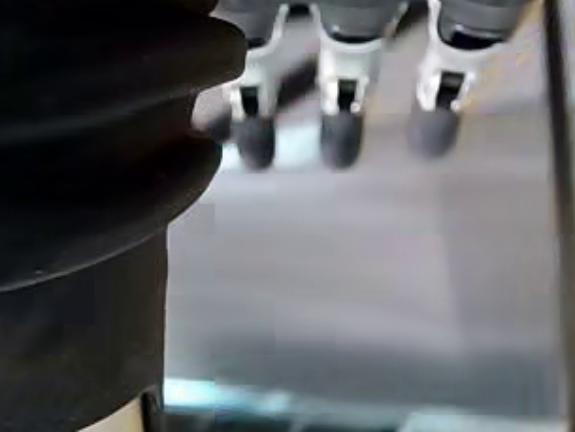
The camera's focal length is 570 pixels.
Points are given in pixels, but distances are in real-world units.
How far is the spot at pixel (x=63, y=378) to the spot at pixel (x=142, y=72)? No need to be exact. about 39 millimeters
Please compute the straight-line distance between the spot at pixel (x=8, y=36) and the spot at pixel (x=163, y=132). No need to be exact. about 21 millimeters
From where this photo was taken, how far away is the spot at pixel (x=149, y=93)? No need to be exact. about 56 millimeters
From where this photo was taken, how far away is the spot at pixel (x=8, y=36)? No need to be exact. about 46 millimeters
Tell me if the spot at pixel (x=163, y=132) is nearer to the camera than 40 millimeters. Return a boolean. false
What depth would a depth sensor at the camera report for the spot at pixel (x=68, y=291)? No need to be exact. about 63 millimeters
Tell me the distance between the spot at pixel (x=212, y=149) and the spot at pixel (x=149, y=93). No need to be exact. about 16 millimeters
